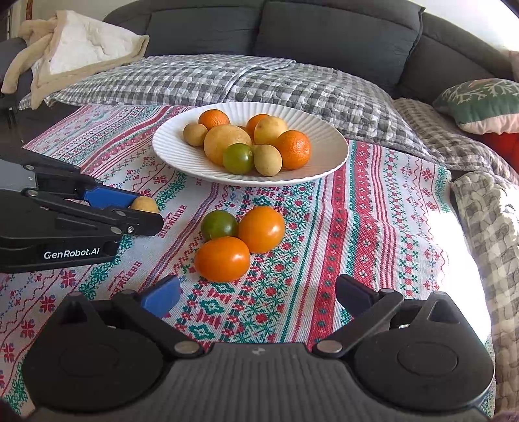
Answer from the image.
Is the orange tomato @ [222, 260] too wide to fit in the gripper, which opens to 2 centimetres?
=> yes
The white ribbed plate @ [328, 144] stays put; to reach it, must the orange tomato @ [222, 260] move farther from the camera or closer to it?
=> farther
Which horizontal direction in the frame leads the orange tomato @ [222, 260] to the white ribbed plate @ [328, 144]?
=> right
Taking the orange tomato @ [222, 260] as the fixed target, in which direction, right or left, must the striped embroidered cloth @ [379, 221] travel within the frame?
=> left
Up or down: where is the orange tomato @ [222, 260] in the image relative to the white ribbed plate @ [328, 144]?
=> down
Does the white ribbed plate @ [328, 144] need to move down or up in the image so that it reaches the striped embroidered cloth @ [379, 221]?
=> down
